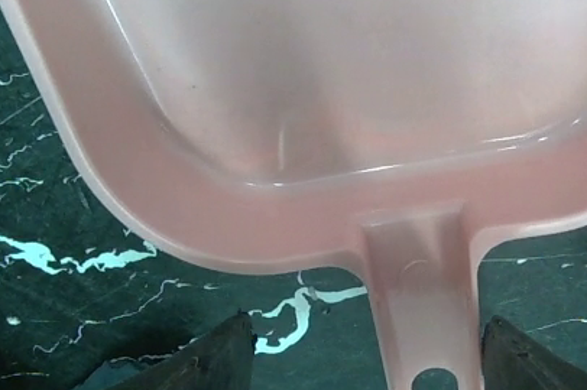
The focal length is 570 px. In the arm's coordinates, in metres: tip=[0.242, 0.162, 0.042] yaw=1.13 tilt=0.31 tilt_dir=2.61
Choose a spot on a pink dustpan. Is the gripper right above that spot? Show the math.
Pink dustpan: at (380, 88)
Going straight down, the gripper lands at: (365, 327)
Error right in the image ≈ 0.004 m
Error up in the image ≈ 0.054 m
Image right, in the arm's axes = (cos(yaw), sin(yaw)) = (cos(1.13), sin(1.13)) = (0.427, 0.904)
Image up, in the arm's axes = (-sin(yaw), cos(yaw)) = (-0.904, 0.427)
Move = error right * image right + error up * image up = 0.004 * (0.427, 0.904) + 0.054 * (-0.904, 0.427) = (-0.047, 0.027) m
Goal = tip + move = (0.242, 0.162) + (-0.047, 0.027) = (0.195, 0.189) m
Length of the move = sqrt((-0.047)^2 + 0.027^2) = 0.054 m
Lined up (within 0.02 m)? 0.054 >= 0.02, so no
